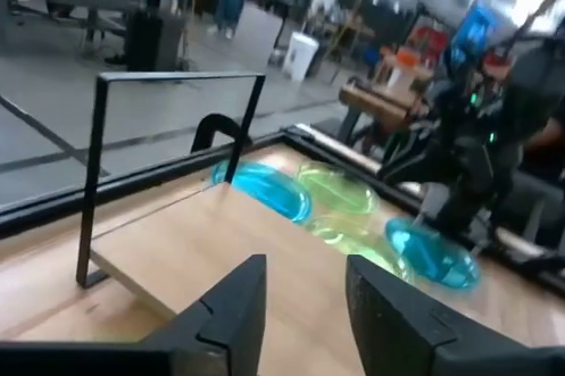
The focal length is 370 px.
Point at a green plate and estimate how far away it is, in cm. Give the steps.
Pixel: (337, 191)
Endpoints: (298, 172), (377, 207)
Size in the image = √((377 - 298)² + (207 - 172)²) = 86 px
True size ≈ 15.2 cm
Depth = focal length × true size / size in the image = 370 × 15.2 / 86 = 65.4 cm
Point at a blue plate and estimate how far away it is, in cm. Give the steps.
Pixel: (438, 259)
Endpoints: (385, 234), (479, 277)
Size in the image = √((479 - 385)² + (277 - 234)²) = 103 px
True size ≈ 15.0 cm
Depth = focal length × true size / size in the image = 370 × 15.0 / 103 = 53.9 cm
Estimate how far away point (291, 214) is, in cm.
53.2
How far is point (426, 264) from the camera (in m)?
0.54
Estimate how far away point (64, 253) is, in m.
0.33
